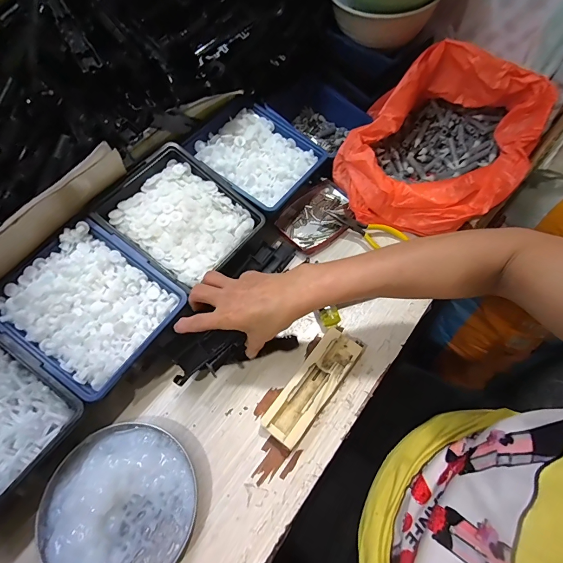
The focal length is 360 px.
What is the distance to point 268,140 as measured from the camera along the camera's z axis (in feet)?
1.714

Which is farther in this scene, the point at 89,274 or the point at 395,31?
the point at 395,31

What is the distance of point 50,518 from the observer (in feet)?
1.101

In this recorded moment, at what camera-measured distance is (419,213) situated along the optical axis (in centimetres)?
49.1

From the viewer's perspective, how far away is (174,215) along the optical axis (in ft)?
1.437

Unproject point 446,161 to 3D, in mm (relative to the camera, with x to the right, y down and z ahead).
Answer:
(258, -188, 559)

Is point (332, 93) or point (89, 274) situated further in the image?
point (332, 93)

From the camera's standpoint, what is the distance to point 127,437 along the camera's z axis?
36.9 cm

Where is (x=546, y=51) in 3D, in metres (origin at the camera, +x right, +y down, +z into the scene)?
(0.351, -0.303, 0.471)

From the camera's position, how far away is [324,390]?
390 mm

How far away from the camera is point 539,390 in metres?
0.806

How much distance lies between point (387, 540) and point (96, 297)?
0.411 m

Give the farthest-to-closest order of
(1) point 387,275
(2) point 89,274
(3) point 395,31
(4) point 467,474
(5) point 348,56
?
(5) point 348,56
(3) point 395,31
(2) point 89,274
(1) point 387,275
(4) point 467,474

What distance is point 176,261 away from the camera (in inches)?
16.81

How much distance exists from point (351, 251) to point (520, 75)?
0.310m

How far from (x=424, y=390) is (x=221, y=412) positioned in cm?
31.1

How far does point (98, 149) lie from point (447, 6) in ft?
1.715

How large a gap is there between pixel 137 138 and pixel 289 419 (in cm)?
37.3

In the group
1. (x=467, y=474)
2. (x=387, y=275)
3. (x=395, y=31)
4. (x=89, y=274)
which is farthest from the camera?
(x=395, y=31)

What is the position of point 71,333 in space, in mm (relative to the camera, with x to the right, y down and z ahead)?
(-220, 54, 374)

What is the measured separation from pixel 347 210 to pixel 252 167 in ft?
0.489

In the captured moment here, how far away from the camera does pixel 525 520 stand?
22.5 centimetres
